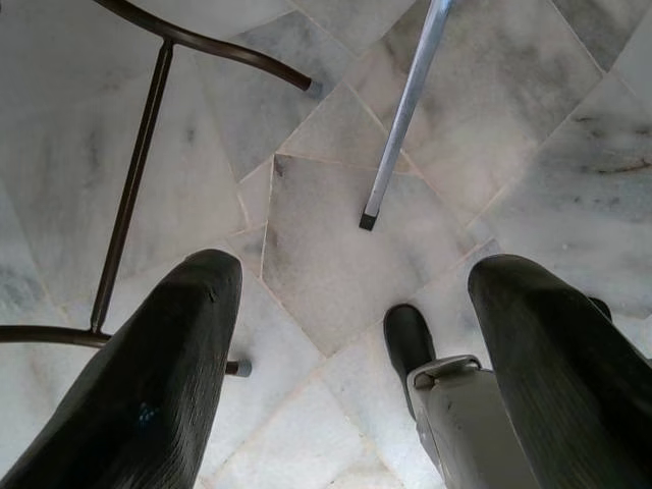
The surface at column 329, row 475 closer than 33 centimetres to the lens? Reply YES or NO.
NO

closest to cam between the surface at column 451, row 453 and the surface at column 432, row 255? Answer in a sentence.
The surface at column 451, row 453 is in front.

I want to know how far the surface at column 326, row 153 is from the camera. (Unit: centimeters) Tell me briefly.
Estimated at 67.2 centimetres.

